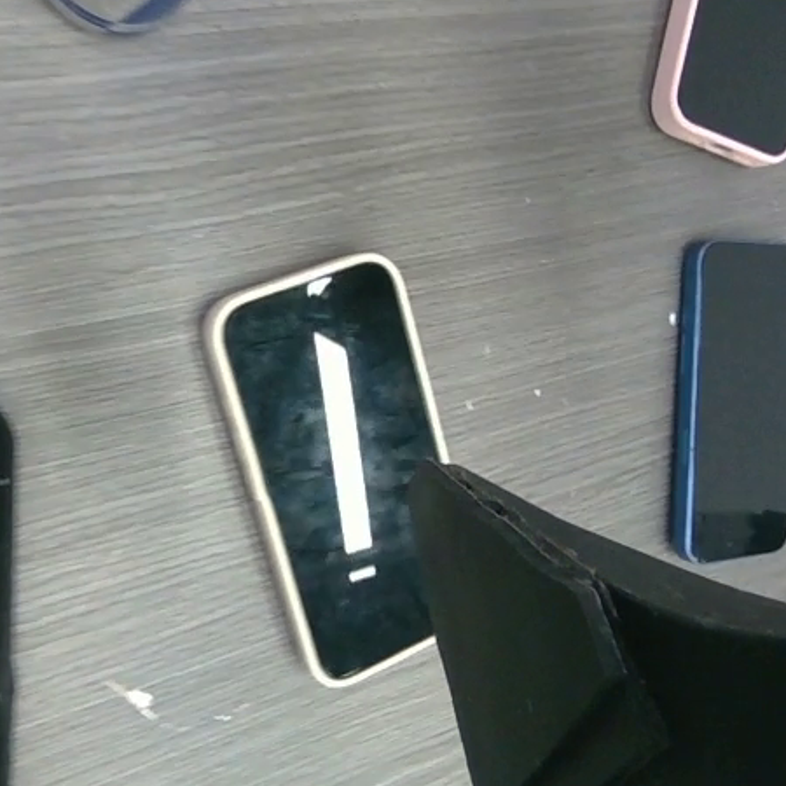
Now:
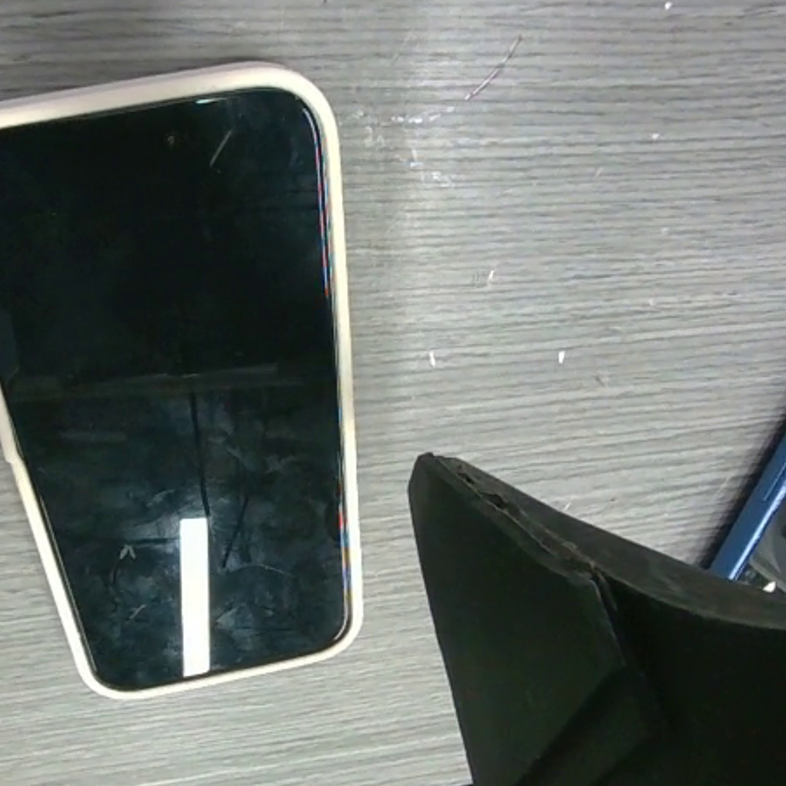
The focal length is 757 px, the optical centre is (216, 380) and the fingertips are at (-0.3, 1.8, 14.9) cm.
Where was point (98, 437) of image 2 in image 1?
[306, 475]
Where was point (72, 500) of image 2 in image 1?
[296, 524]
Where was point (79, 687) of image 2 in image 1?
[301, 699]
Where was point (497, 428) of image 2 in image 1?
[517, 445]
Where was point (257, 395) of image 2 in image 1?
[389, 433]
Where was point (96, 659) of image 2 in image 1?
[322, 653]
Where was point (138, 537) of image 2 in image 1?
[335, 545]
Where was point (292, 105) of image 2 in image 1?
[380, 269]
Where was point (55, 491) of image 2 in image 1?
[287, 519]
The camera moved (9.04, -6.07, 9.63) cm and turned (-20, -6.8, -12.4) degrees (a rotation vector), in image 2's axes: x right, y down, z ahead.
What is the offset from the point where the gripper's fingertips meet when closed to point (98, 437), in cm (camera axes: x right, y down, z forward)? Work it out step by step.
Match in image 1: (306, 475)
Lens distortion: small
Corrected for the turn = (306, 475) rotated by (20, 6.8, 12.4) degrees = (407, 237)
Parallax in x = 407 - 98 = 309 px
Pixels from centre = 407 - 216 = 191 px
Depth = (focal length * move right - pixels from centre * move ahead) / parallax = (757 * 9.04 - 191 * 9.63) / 309 = (6843.28 - 1839.33) / 309 = 5003.95 / 309 = 16.2 cm
Right of the camera = (x - centre x) * depth / focal length = (98 - 216) * 16.2 / 757 = -2.5 cm
Down from the camera = (y - centre y) * depth / focal length = (437 - 380) * 16.2 / 757 = 1.2 cm
Offset = (right, down, depth) - fingertips = (-2.5, 1.2, 16.2) - (-0.3, 1.8, 14.9) = (-2.2, -0.6, 1.3) cm
Would closing now pinch that exact spot? maybe
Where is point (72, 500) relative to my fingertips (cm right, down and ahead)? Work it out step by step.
Match in image 1: (296, 524)
Lens distortion: small
Corrected for the turn = (296, 524) rotated by (20, 6.8, 12.4) degrees = (383, 283)
Parallax in x = 383 - 72 = 311 px
Pixels from centre = 383 - 216 = 167 px
Depth = (focal length * move right - pixels from centre * move ahead) / parallax = (757 * 9.04 - 167 * 9.63) / 311 = (6843.28 - 1608.21) / 311 = 5235.07 / 311 = 16.8 cm
Right of the camera = (x - centre x) * depth / focal length = (72 - 216) * 16.8 / 757 = -3.2 cm
Down from the camera = (y - centre y) * depth / focal length = (500 - 380) * 16.8 / 757 = 2.7 cm
Offset = (right, down, depth) - fingertips = (-3.2, 2.7, 16.8) - (-0.3, 1.8, 14.9) = (-2.9, 0.9, 1.9) cm
Would closing now pinch that exact spot? no
